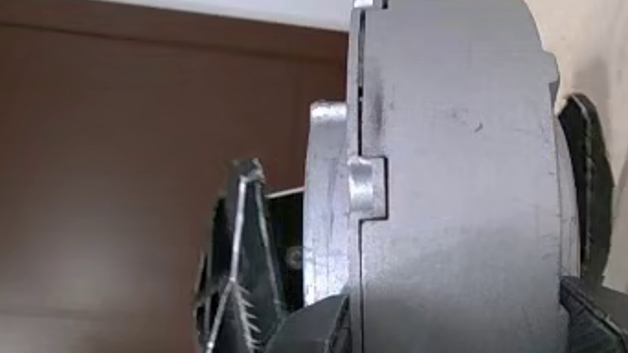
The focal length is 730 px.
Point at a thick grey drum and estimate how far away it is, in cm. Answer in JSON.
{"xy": [448, 263], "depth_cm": 9.1}
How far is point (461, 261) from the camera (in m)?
0.09
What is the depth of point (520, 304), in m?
0.09
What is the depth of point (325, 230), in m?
0.11
